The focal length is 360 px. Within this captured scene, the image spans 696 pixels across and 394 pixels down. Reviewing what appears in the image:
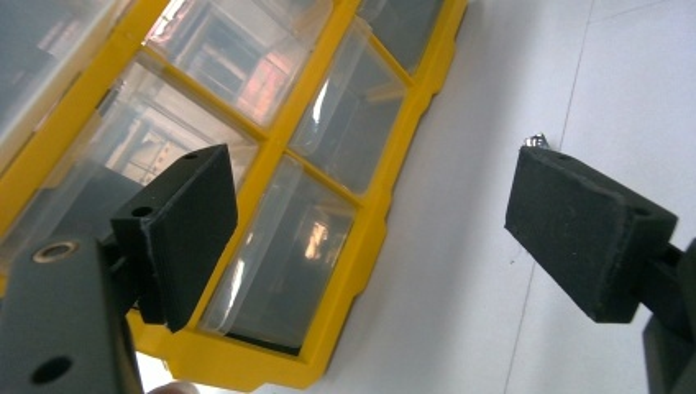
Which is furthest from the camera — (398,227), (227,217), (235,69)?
(398,227)

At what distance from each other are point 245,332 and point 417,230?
0.14 metres

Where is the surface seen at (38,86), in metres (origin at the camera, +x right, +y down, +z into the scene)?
(-0.134, -0.048, 0.153)

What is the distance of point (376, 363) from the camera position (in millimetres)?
232

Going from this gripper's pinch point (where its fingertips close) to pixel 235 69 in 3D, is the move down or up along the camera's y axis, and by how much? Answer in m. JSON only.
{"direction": "up", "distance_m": 0.071}

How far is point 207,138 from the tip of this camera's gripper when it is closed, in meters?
0.13

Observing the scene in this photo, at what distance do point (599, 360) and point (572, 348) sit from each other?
0.037 ft

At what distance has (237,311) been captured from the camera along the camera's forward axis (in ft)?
0.68

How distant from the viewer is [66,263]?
6.3 centimetres

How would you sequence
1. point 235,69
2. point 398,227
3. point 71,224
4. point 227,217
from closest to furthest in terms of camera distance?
point 227,217 → point 71,224 → point 235,69 → point 398,227

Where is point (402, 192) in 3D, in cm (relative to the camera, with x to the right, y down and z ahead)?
(4.5, -0.4, 29.3)

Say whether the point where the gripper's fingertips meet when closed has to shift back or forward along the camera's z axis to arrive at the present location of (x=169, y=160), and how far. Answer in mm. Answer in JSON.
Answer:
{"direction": "forward", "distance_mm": 82}

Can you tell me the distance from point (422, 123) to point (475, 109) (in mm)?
49

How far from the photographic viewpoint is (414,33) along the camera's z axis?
0.32m

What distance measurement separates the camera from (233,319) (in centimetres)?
20.5

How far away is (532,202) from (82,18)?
0.665 ft

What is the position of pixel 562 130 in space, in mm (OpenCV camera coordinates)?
(136, -42, 224)

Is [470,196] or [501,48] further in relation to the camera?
[501,48]

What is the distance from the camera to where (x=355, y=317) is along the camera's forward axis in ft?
0.86

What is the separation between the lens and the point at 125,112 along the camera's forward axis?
6.83 inches

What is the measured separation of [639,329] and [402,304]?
0.12 m

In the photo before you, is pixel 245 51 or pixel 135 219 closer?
pixel 135 219

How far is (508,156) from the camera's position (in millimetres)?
242

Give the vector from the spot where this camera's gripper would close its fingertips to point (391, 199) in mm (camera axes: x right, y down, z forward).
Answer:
(32, 7, 190)

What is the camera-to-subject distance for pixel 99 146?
16.6 centimetres

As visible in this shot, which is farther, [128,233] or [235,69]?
[235,69]

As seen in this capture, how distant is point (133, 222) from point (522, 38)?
316 mm
